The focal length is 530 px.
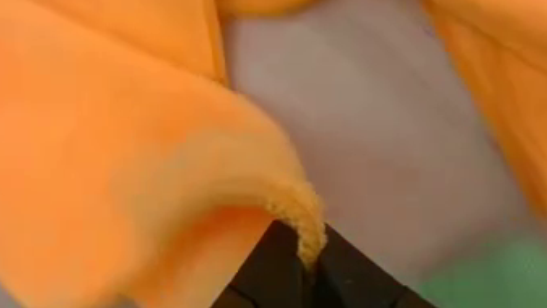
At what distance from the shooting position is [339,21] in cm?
22.8

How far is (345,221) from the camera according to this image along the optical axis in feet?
0.739

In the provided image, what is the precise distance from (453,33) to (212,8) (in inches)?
3.93

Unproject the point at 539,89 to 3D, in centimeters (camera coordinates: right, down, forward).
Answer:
(9.8, -2.4, 19.5)

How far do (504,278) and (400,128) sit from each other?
0.069m

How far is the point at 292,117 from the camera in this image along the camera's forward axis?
0.234m

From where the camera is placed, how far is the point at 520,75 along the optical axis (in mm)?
197

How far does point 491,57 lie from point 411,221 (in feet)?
0.233

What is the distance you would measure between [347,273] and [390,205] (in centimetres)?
14.3

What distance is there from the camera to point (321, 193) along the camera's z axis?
229 mm

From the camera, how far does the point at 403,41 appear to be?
0.219 metres

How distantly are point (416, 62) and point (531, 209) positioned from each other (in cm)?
7.3

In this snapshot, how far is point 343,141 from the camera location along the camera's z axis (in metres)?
0.226

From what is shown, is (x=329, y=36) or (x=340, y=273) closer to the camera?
(x=340, y=273)

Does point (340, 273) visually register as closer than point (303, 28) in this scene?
Yes

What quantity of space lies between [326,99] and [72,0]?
0.398ft

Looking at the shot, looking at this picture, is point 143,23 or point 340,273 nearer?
point 340,273

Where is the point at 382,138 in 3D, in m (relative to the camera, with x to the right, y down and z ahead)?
(0.046, -0.006, 0.221)

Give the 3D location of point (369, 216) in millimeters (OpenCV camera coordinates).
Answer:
(40, 26, 222)

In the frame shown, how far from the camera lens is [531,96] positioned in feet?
0.642

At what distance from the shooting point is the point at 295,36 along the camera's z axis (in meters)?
0.234
